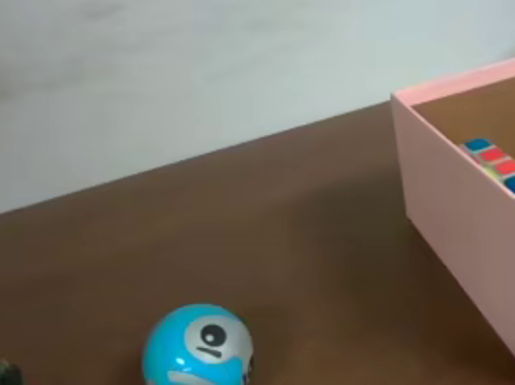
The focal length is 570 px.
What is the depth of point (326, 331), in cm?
35.5
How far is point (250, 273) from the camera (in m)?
0.424
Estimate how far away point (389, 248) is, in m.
0.415
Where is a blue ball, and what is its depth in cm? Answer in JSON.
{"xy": [197, 345], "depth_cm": 28.8}
